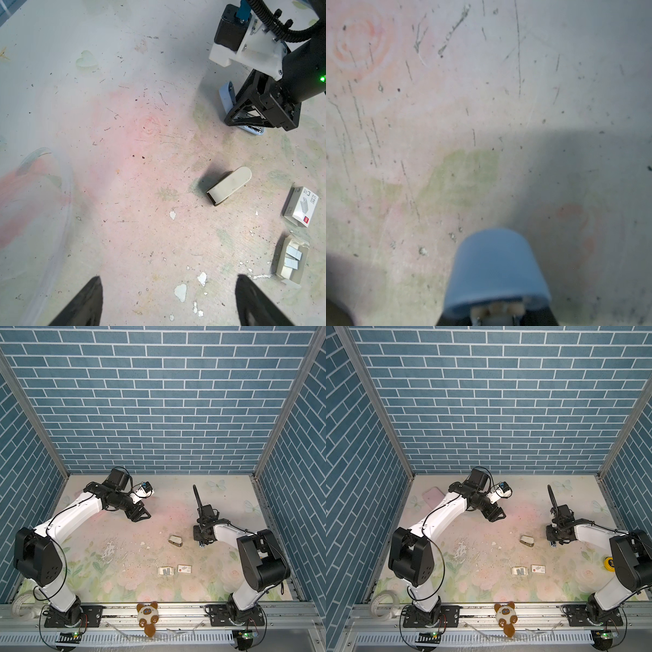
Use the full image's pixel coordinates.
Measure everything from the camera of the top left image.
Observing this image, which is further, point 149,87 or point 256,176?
point 149,87

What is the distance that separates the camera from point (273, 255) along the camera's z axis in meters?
0.269

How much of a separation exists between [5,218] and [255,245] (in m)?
0.364

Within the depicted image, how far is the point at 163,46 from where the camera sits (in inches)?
14.24

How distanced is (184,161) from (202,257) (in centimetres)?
14.0

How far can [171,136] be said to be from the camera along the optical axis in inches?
12.23

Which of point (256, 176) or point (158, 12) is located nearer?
point (256, 176)

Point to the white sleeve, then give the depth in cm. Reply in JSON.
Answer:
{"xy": [300, 205], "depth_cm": 27.9}

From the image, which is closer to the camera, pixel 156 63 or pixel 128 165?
pixel 128 165

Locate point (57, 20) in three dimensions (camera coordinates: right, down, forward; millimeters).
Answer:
(-189, -238, 356)

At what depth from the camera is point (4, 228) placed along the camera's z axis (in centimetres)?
24.9

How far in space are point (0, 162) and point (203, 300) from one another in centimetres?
34.7

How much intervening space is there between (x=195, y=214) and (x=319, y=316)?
0.232m

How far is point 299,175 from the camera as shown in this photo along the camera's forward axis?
0.312m

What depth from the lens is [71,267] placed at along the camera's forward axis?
242mm

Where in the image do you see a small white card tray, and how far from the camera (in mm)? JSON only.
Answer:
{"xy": [288, 275], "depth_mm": 255}

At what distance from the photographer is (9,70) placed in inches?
12.56

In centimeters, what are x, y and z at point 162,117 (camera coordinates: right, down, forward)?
(-0.2, -7.1, 31.9)

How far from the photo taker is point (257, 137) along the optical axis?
1.069 feet

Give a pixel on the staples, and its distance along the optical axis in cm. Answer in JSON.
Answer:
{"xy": [294, 254], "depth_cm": 26.6}
